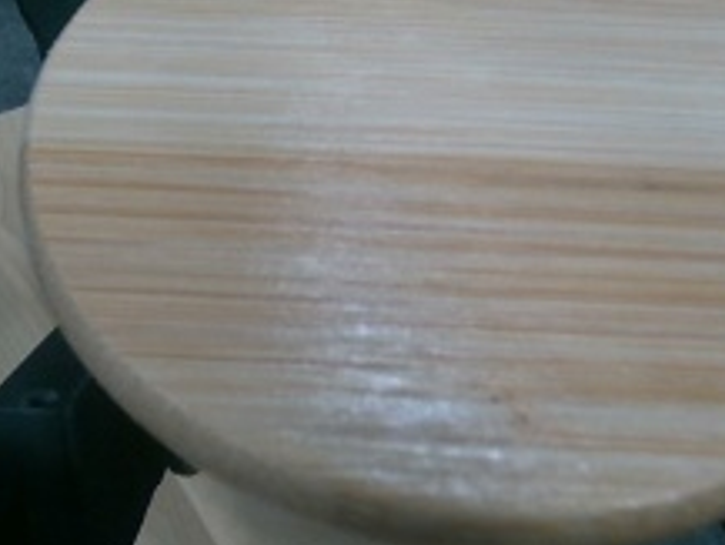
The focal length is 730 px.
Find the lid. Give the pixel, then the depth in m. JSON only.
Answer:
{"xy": [476, 188], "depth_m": 0.063}

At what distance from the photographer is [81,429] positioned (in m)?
0.070

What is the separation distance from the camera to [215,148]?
0.063 metres

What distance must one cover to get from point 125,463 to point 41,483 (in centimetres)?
1.1

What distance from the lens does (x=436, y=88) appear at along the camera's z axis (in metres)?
0.069

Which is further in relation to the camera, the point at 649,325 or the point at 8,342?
the point at 8,342

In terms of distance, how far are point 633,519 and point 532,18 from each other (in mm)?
50

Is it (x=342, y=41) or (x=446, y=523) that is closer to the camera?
(x=446, y=523)

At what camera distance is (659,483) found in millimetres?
50

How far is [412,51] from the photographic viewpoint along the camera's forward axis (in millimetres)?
71

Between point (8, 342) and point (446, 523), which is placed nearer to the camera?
point (446, 523)

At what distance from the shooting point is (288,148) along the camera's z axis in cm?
6.4

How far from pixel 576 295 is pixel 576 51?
0.029 metres

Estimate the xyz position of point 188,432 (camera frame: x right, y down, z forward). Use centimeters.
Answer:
(-1.2, 1.1, 5.1)

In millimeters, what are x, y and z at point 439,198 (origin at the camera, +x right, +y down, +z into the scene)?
(6, -6, 62)

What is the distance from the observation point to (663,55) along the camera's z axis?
0.073m

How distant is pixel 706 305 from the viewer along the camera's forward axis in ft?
0.189
